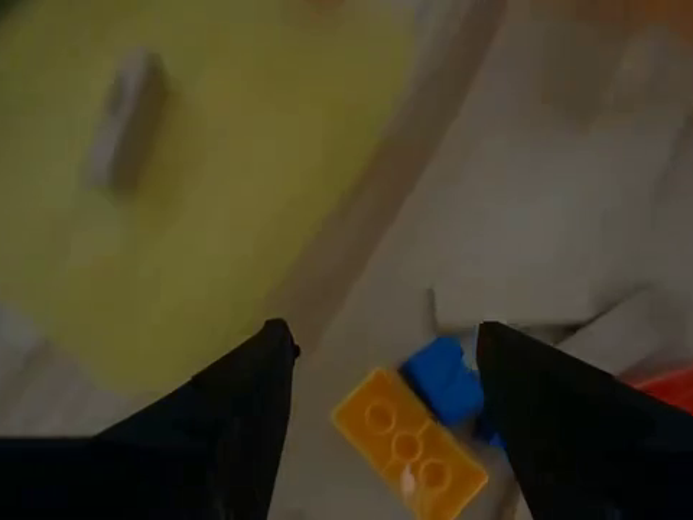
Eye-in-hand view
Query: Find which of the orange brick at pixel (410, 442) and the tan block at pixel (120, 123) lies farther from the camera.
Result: The tan block.
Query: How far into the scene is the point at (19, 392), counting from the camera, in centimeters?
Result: 22.4 centimetres.
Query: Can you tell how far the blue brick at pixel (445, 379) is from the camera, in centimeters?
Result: 19.3 centimetres.
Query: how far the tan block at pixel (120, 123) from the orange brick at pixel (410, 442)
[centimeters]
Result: 20.4 centimetres.
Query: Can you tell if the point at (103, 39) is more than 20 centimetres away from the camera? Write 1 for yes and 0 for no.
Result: 1
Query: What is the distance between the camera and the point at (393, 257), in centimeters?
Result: 24.1 centimetres.
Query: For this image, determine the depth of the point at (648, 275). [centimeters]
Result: 23.6 centimetres.
